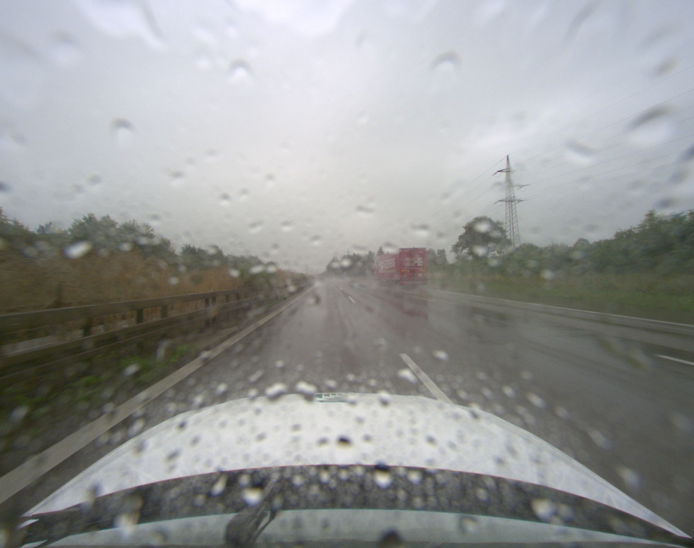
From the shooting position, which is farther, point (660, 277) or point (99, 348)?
point (660, 277)

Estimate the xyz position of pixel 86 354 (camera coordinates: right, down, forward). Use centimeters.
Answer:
(-356, 108, 401)

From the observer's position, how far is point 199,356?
6.04 m

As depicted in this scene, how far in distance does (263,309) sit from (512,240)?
7255 centimetres

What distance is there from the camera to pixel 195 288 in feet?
31.9

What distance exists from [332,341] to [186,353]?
10.3 ft

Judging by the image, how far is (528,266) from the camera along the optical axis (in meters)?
31.1

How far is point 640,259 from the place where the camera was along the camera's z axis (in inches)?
807

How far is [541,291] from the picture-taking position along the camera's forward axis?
74.2ft

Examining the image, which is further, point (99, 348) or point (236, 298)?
point (236, 298)

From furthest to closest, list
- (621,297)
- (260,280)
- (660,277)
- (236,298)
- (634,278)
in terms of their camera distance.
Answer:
1. (634,278)
2. (660,277)
3. (621,297)
4. (260,280)
5. (236,298)

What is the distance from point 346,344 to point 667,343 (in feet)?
22.1

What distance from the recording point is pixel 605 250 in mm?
23592

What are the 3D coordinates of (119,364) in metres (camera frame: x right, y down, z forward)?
(-3.89, 1.53, 5.07)

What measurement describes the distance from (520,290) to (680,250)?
27.0 ft

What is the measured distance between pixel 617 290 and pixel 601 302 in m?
3.29

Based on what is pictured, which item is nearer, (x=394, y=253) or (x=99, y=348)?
(x=99, y=348)

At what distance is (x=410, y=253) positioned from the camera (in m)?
29.0

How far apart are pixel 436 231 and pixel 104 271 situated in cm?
2637

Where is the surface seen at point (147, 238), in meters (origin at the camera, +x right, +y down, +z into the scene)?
(-33.55, -5.82, 50.07)

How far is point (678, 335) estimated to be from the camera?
305 inches

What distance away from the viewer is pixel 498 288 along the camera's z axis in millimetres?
29915

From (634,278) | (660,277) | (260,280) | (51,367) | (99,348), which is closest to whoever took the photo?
(51,367)
